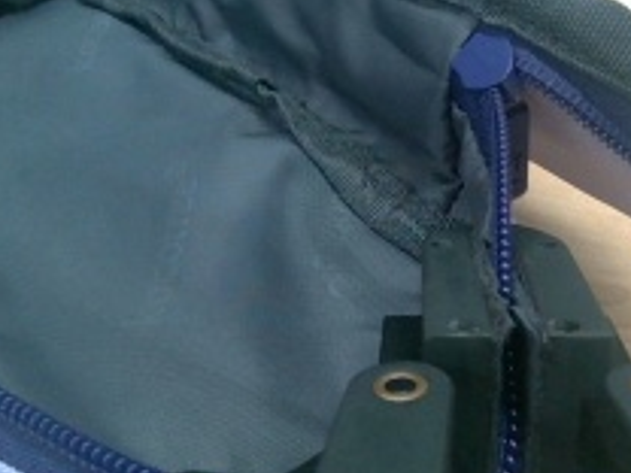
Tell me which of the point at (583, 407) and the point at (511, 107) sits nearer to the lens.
Of the point at (583, 407) and the point at (511, 107), the camera is closer to the point at (583, 407).
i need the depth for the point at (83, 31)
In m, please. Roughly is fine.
The point at (83, 31) lies at roughly 0.24 metres from the camera.
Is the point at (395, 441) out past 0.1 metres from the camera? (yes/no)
No
